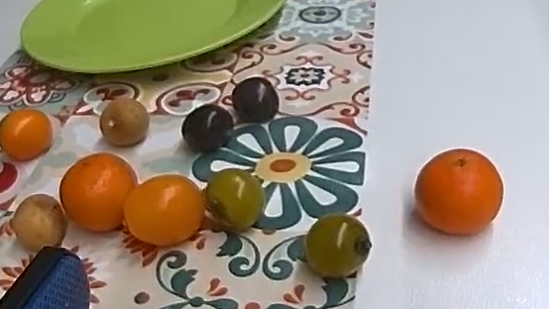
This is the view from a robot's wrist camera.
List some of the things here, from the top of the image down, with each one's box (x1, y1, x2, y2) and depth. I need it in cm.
- dark purple grape: [232, 76, 280, 123], 34.8 cm
- dark purple grape: [181, 104, 235, 153], 32.5 cm
- orange tangerine: [414, 149, 503, 235], 26.0 cm
- orange tangerine: [59, 153, 138, 232], 26.7 cm

